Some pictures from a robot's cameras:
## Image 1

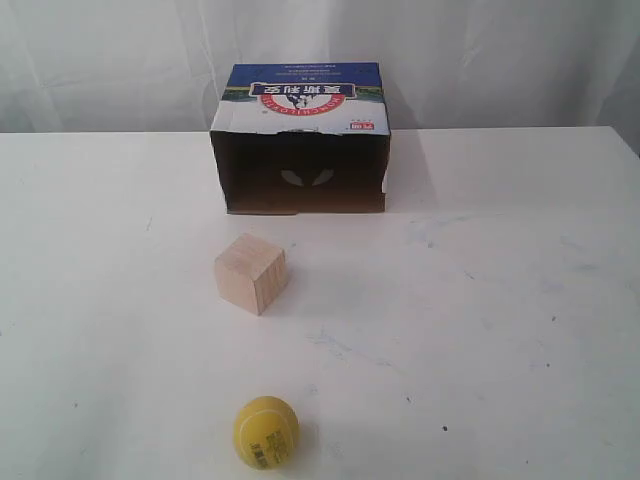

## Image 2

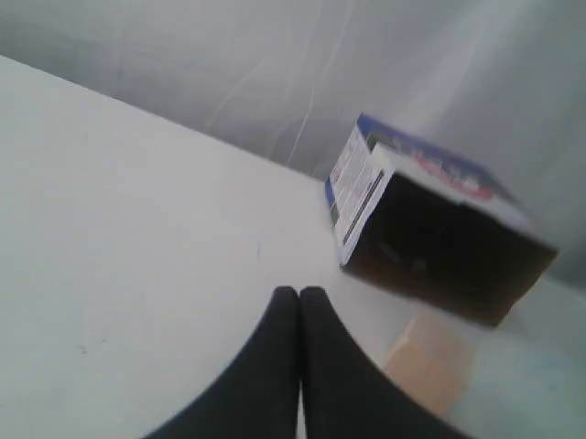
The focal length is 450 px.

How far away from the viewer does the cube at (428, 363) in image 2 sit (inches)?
about 14.9 inches
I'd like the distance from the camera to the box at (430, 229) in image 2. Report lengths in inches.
about 20.6 inches
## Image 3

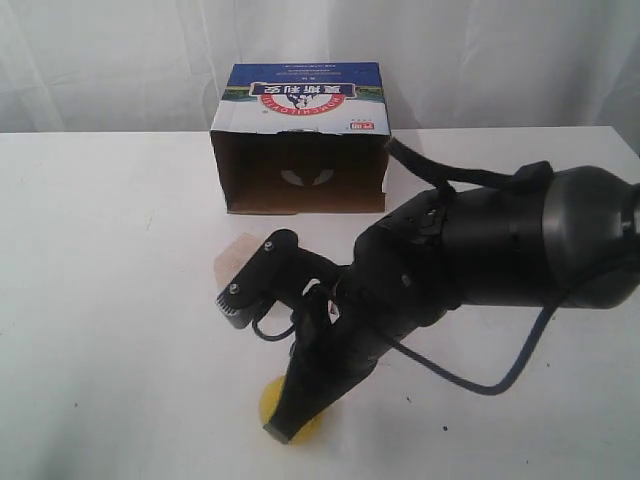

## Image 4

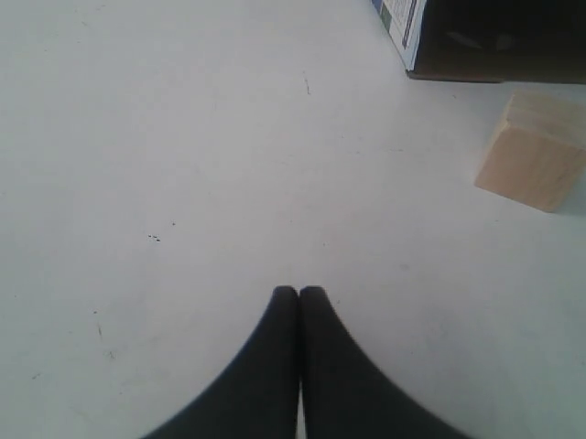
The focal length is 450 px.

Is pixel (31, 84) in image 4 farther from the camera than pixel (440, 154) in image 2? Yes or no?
no
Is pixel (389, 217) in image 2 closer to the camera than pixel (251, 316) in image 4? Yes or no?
no
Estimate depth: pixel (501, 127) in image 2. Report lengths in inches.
about 29.6 inches
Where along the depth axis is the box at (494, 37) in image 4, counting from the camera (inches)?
about 20.6 inches
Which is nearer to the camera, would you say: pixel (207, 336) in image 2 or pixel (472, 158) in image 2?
pixel (207, 336) in image 2
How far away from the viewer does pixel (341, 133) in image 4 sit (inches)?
about 15.6 inches
